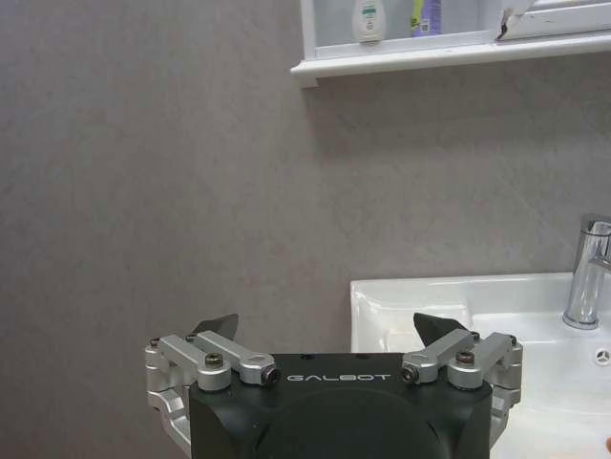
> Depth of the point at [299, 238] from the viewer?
Approximately 12.2cm.
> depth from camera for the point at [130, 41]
Approximately 11.3cm.
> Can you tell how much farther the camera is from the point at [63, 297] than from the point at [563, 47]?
Approximately 4.9cm.
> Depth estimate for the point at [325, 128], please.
Approximately 11.4cm.
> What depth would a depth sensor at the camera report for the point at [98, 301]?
Approximately 13.6cm.
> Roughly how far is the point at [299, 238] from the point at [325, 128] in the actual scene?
Approximately 3.5cm.
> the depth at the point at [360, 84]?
Approximately 10.9cm.
